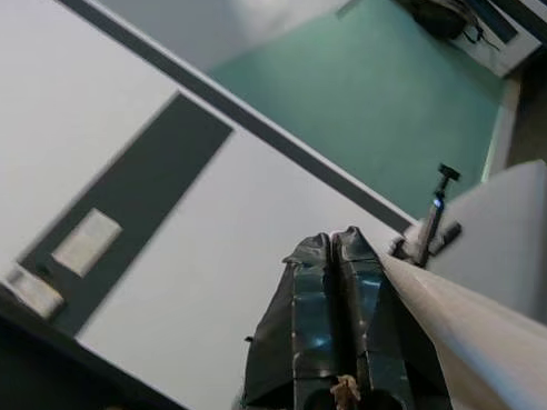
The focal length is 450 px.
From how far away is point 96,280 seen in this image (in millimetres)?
1076

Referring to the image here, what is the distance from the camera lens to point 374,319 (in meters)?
0.070

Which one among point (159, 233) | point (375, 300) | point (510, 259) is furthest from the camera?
point (159, 233)

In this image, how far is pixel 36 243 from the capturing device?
1067 mm

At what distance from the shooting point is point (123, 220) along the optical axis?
1.146m

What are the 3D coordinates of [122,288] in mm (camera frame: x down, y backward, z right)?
(199, -1087, -361)

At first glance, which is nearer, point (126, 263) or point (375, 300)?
point (375, 300)

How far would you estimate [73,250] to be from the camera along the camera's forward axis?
1086 mm

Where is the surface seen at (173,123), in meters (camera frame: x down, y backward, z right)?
(-0.236, -1.289, -0.286)

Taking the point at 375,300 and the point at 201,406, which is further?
the point at 201,406

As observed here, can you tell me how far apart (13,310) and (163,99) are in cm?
67.4

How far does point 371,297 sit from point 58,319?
110.4 cm

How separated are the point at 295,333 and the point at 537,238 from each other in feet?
3.167

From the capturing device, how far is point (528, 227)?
89.6cm

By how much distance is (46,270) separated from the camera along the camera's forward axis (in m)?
1.053

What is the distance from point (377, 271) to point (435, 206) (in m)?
1.223

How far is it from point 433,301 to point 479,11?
50.5 centimetres

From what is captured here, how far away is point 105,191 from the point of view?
1.159 meters

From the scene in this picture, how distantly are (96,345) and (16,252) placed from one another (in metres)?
0.284

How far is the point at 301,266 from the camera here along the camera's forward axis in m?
0.089

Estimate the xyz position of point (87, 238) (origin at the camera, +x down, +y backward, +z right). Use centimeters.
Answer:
(8.0, -110.4, -45.4)

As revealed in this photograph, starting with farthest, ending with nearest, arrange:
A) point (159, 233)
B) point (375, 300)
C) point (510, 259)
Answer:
point (159, 233), point (510, 259), point (375, 300)
